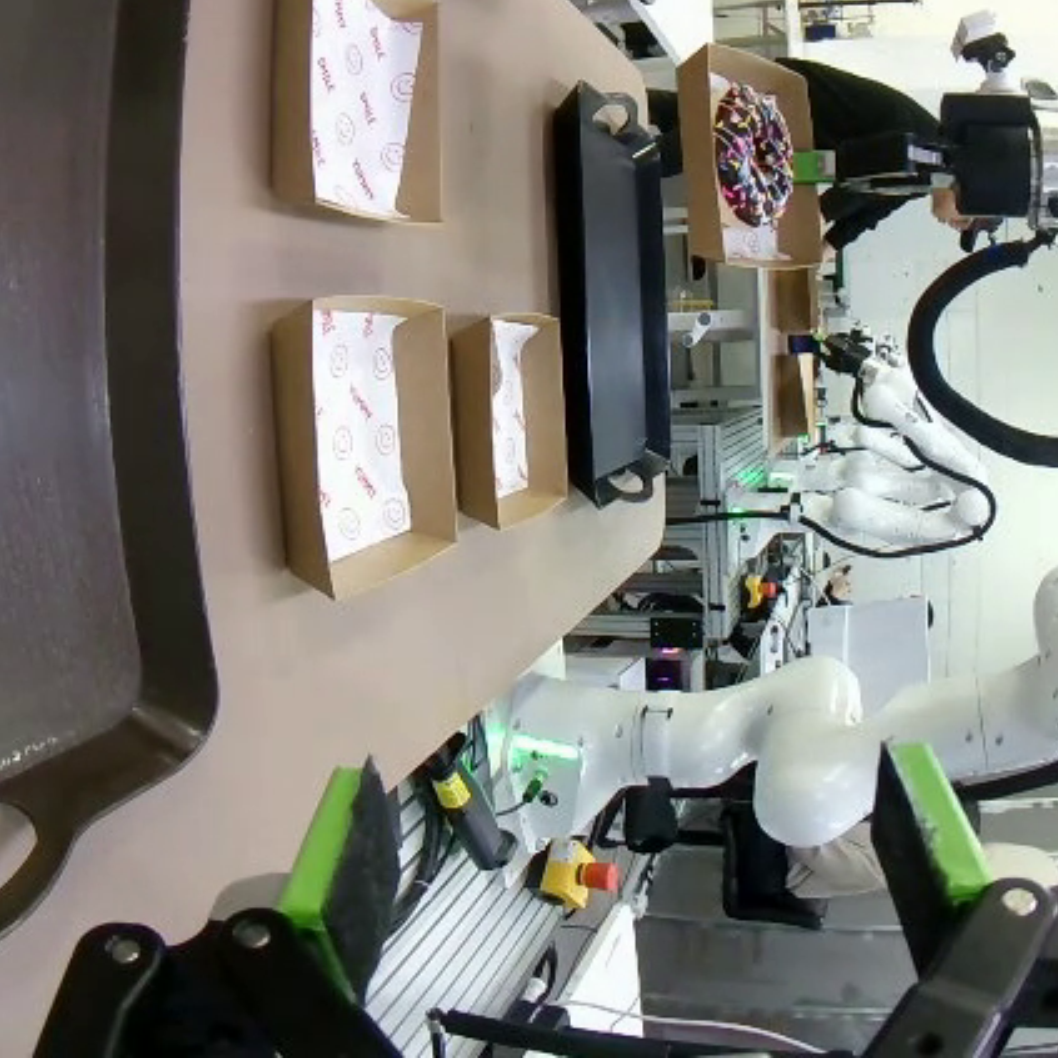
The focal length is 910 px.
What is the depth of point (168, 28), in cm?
29.1
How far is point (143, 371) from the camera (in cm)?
30.8
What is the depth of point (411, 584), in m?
0.547
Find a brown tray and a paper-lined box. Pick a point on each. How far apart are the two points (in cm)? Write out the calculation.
Brown tray: at (41, 644), depth ≈ 26.9 cm
Paper-lined box: at (358, 358), depth ≈ 48.5 cm
Offset in the image plane ≈ 13.6 cm
Depth offset = 48.5 − 26.9 = 21.6 cm
Total distance = √(offset in the image plane² + depth offset²) = √(13.6² + 21.6²) = 25.5 cm
